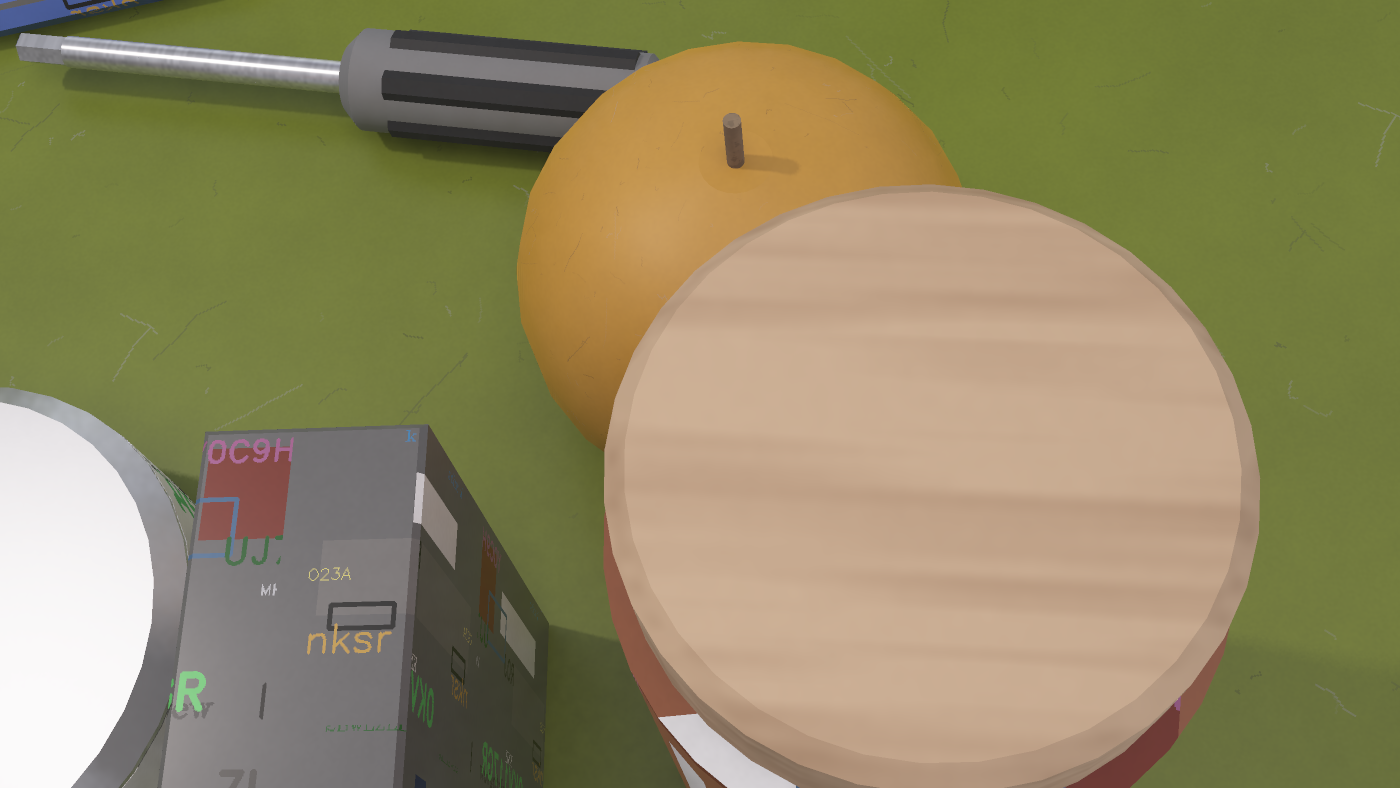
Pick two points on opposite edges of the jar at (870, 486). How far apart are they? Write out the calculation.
Real size ≈ 5.5 cm
Edge pixels: (604, 486), (1259, 486)
Size in pixels = 1259 − 604 = 655 px
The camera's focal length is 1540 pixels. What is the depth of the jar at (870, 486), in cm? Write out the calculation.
Depth = focal length × real size ÷ size in pixels = 1540 × 5.5 ÷ 655 = 12.9 cm
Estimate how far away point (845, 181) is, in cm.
21.8
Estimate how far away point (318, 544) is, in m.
0.176
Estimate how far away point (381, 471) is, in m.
0.179
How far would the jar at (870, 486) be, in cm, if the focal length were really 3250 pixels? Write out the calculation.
Depth = focal length × real size ÷ size in pixels = 3250 × 5.5 ÷ 655 = 27.3 cm
